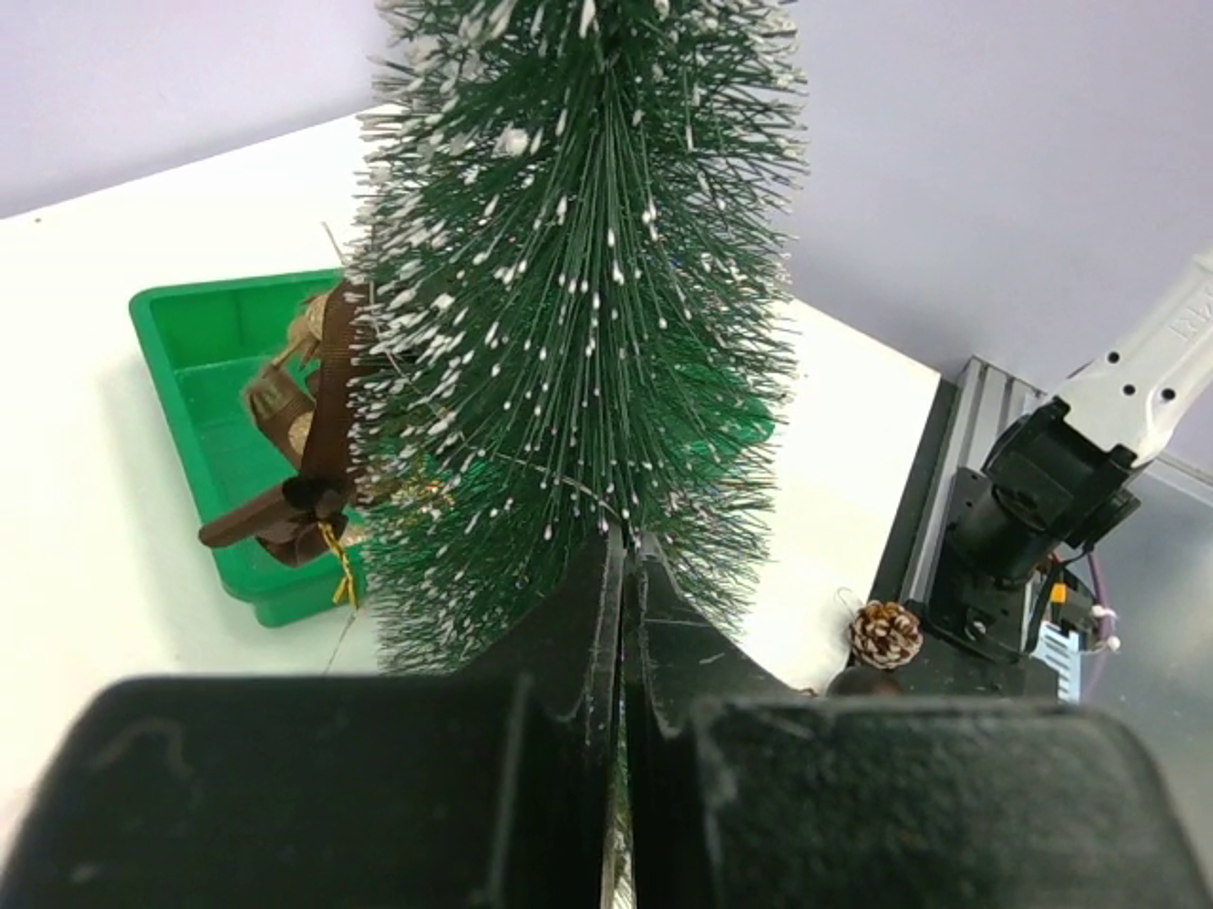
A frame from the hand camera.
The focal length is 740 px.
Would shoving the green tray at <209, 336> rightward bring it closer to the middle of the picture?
yes
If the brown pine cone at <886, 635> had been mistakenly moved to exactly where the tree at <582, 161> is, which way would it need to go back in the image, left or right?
right
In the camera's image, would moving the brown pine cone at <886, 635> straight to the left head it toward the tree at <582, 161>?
yes
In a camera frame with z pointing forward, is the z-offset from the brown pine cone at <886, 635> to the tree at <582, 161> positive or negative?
negative
